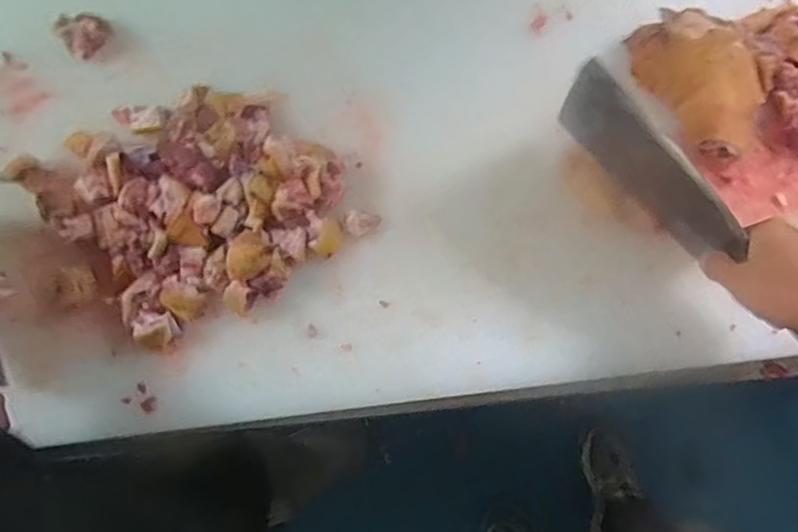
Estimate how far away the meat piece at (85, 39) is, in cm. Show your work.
Edge pixels: (52, 29), (112, 29)
True size ~ 6.6 cm
Size in pixels = 112 - 52 = 60 px
Focal length ~ 560 px
Distance = focal length * true size / size in pixels = 560 * 6.6 / 60 = 61.6 cm
